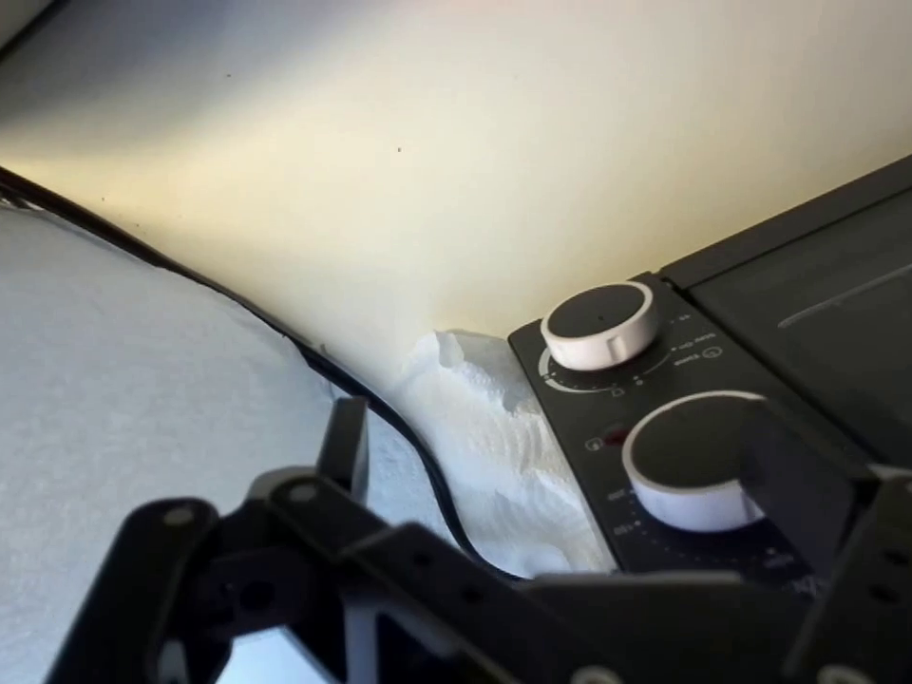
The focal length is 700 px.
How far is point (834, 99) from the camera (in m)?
0.293
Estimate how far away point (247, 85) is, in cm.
28.9
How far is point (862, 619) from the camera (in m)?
0.079
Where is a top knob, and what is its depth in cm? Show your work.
Pixel: (599, 329)
Opposite edges: (548, 345), (656, 309)
Span in the image = sqrt((656 - 548)**2 + (345 - 309)**2) = 114 px
Physical span ~ 3.9 cm
Distance from the camera = focal length * physical span / span in the image = 700 * 3.9 / 114 = 23.9 cm
